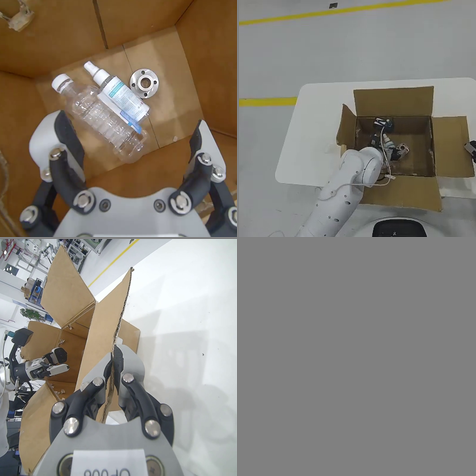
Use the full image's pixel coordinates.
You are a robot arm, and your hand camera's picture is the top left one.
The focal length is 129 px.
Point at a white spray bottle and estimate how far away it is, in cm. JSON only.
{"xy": [118, 95], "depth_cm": 21.5}
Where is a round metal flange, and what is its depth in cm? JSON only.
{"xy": [144, 83], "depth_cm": 24.9}
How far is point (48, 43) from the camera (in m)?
0.15
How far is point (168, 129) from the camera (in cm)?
27.0
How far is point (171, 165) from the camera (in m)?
0.20
